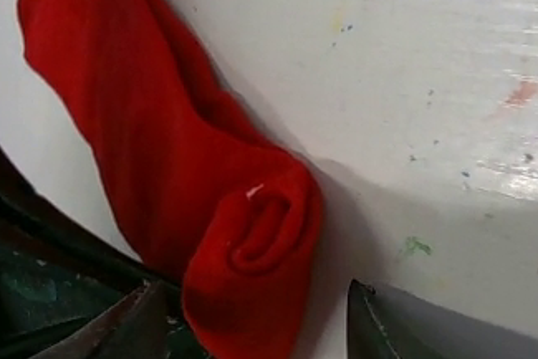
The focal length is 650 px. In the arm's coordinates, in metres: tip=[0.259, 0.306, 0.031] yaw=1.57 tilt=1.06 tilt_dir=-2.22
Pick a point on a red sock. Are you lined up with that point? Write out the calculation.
Red sock: at (217, 209)
Where the gripper would land if lowered vertically: (281, 295)
Offset right in the image ≈ -0.019 m
Offset up in the image ≈ 0.018 m
Image right, in the arm's axes = (cos(yaw), sin(yaw)) = (cos(1.57), sin(1.57)) = (0.001, 1.000)
Image up, in the arm's axes = (-sin(yaw), cos(yaw)) = (-1.000, 0.001)
Move = offset right × image right + offset up × image up = -0.019 × (0.001, 1.000) + 0.018 × (-1.000, 0.001) = (-0.018, -0.019) m
Goal = tip + move = (0.259, 0.306) + (-0.018, -0.019) = (0.241, 0.287) m
Length of the move = √((-0.018)² + (-0.019)²) = 0.026 m
Lined up (within 0.02 m)? 0.026 ≥ 0.02, so no
